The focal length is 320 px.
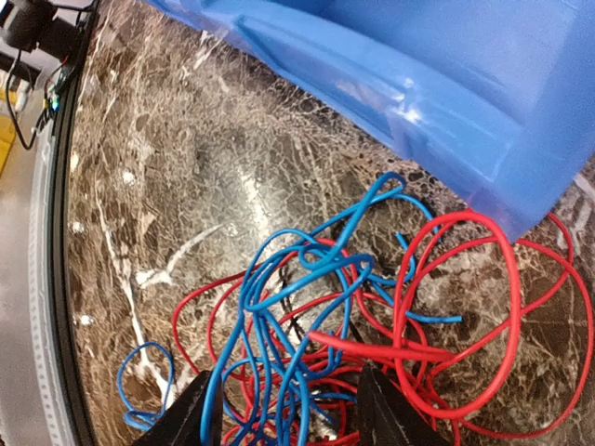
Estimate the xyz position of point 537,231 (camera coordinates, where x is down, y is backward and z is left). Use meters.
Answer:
(0.003, -0.087, -0.086)

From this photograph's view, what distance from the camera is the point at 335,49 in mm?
75

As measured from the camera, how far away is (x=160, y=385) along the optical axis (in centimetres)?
15.5

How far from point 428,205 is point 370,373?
6.2 centimetres

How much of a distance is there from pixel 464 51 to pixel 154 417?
246 millimetres

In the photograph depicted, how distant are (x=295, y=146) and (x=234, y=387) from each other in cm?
11.4

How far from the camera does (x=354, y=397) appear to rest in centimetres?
9.9

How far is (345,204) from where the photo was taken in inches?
4.92

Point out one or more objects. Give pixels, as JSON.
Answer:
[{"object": "blue cables", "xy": [279, 362]}]

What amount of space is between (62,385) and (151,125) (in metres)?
0.244

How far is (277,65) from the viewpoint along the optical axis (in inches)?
4.71

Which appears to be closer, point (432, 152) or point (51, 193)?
point (432, 152)

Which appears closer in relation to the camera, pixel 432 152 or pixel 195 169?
pixel 432 152

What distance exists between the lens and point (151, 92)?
0.719 feet

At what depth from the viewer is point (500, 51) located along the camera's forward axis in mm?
99

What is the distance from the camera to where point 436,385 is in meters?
0.094

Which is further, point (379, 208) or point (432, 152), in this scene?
point (379, 208)

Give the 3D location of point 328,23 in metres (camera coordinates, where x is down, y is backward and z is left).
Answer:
(-0.056, -0.077, -0.011)
